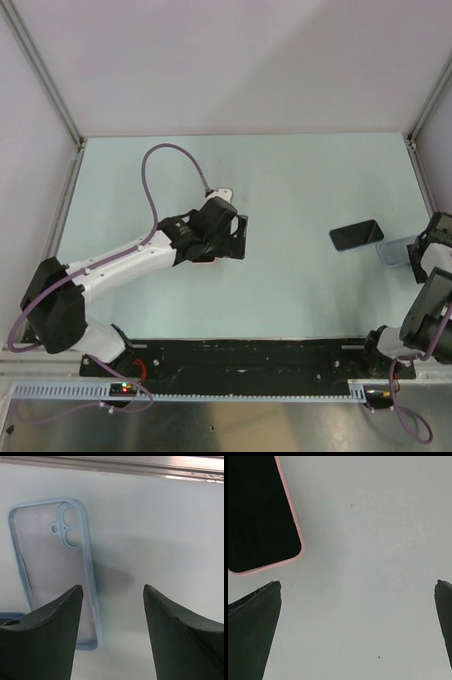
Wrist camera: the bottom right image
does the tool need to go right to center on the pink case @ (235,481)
No
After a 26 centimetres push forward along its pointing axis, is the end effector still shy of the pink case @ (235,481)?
No
